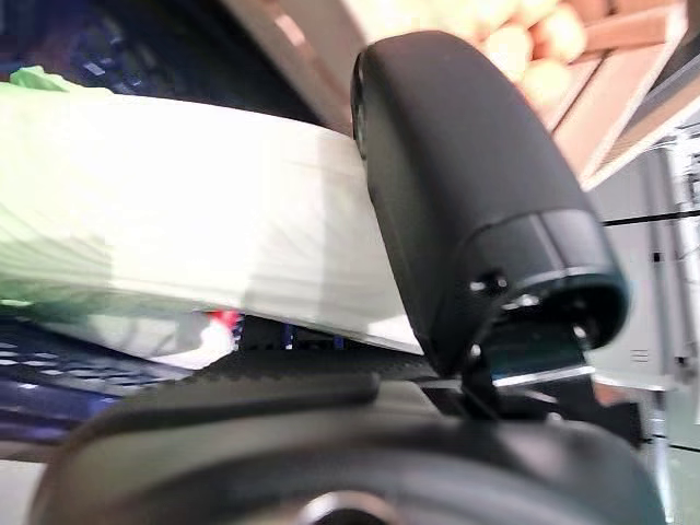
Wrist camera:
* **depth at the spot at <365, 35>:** 20.0 centimeters
